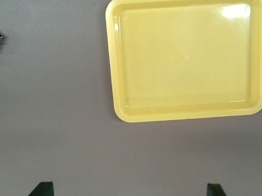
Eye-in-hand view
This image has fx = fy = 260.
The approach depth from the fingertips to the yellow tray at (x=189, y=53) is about 420 millimeters.
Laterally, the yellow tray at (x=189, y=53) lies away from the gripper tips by 100 millimeters right.
